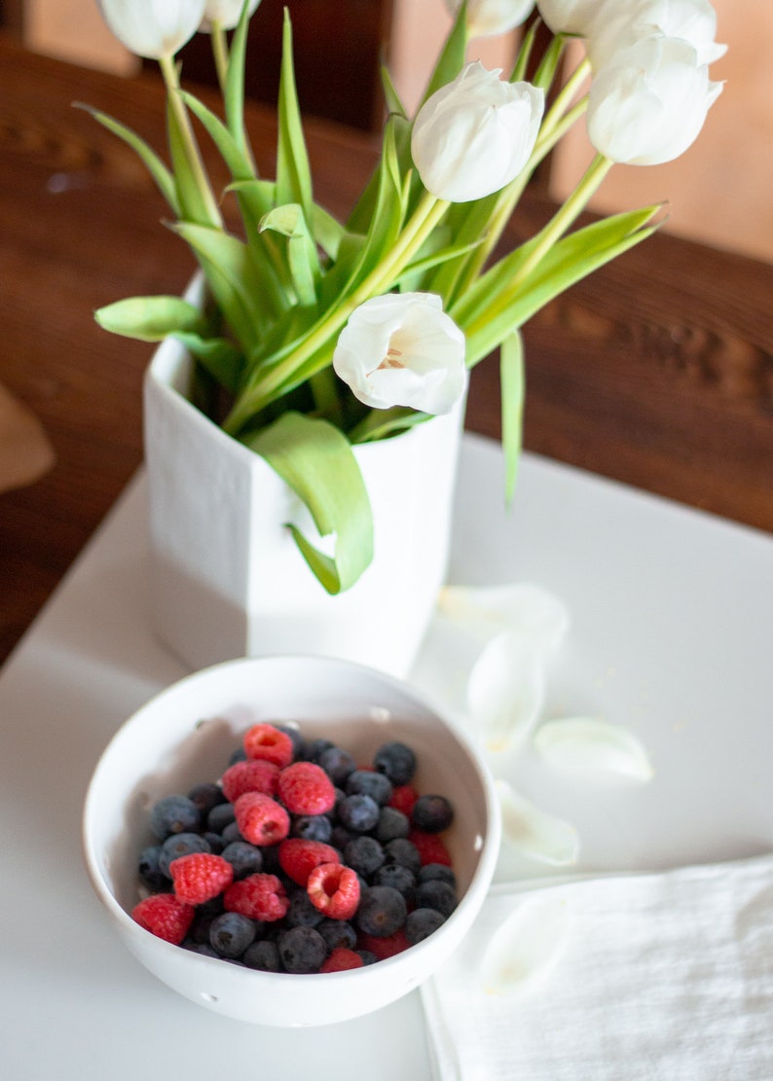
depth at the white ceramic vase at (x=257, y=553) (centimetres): 76
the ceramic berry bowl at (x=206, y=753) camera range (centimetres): 78
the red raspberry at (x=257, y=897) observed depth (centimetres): 70
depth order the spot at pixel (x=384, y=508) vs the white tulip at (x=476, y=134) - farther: spot at pixel (x=384, y=508)
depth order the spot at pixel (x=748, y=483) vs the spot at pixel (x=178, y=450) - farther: spot at pixel (x=748, y=483)
